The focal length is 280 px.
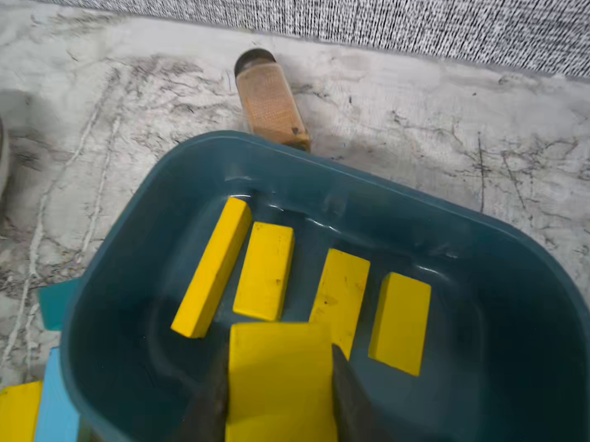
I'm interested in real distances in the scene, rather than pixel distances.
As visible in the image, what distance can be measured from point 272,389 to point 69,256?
0.792 ft

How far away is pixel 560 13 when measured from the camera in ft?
0.807

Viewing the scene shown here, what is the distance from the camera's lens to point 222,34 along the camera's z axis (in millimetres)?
314

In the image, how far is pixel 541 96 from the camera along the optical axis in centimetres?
25.9

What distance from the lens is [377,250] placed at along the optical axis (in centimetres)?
21.2

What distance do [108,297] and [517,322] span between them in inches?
9.36

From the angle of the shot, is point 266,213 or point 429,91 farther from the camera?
point 429,91

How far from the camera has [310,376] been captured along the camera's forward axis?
0.079 meters

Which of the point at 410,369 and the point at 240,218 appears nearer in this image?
the point at 410,369

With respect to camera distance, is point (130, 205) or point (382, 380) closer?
point (130, 205)

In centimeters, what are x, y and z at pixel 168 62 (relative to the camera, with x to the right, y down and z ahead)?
(-14.6, -17.0, 30.4)

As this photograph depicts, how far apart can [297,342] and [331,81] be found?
0.258 metres

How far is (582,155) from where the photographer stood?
238mm

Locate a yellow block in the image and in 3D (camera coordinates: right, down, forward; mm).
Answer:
(281,411), at (-4, 44, 72)

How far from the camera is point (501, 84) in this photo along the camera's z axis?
0.872ft

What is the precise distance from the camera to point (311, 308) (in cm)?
20.2

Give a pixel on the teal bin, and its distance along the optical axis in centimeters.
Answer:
(539, 274), 14.9 centimeters

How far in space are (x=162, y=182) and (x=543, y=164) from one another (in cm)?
29.7

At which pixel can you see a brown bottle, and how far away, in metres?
(272, 101), 0.220 metres

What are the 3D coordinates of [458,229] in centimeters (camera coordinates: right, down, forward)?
(9.2, 0.4, 16.3)
